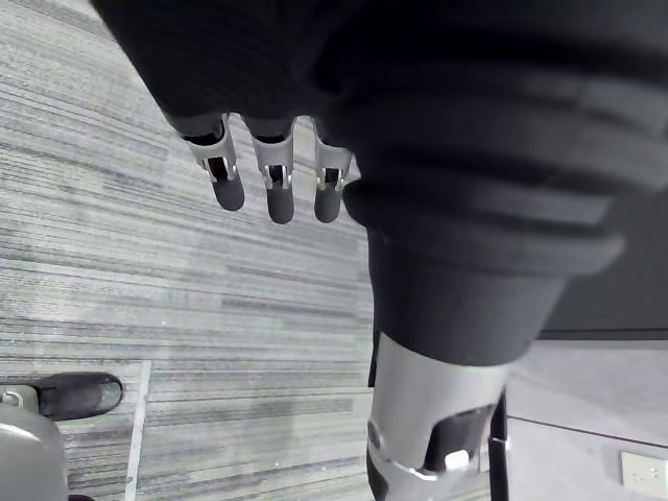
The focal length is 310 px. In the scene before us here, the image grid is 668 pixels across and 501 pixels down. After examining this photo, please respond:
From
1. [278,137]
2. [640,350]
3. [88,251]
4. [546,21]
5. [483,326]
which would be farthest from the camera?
[640,350]

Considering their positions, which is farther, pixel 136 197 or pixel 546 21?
pixel 136 197

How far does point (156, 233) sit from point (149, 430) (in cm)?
33.3

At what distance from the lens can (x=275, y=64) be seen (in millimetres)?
62

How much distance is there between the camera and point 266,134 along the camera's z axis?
0.117 metres

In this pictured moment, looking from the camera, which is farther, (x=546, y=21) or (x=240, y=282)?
(x=240, y=282)

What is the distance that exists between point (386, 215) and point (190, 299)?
59.3 cm

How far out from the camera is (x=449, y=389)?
0.224 feet

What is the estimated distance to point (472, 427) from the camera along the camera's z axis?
7.9 centimetres

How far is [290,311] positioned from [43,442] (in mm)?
445

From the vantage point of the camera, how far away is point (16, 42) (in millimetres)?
489

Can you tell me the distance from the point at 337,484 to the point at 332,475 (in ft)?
0.082

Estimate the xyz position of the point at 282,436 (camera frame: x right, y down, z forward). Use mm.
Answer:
(-119, 351, 632)

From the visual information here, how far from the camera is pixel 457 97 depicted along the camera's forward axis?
1.85 inches

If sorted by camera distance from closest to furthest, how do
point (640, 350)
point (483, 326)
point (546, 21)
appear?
point (546, 21)
point (483, 326)
point (640, 350)

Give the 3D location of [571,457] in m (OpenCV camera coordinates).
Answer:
(0.685, 0.585, 0.936)

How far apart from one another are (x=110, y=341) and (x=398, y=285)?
0.607 meters

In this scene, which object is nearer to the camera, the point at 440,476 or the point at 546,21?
the point at 546,21

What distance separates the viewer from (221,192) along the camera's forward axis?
161 mm

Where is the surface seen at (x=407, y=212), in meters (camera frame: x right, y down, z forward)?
(0.012, -0.009, 0.057)

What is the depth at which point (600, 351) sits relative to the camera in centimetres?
89.8

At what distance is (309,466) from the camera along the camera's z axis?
0.652 meters

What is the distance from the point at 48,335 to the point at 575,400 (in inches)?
50.24
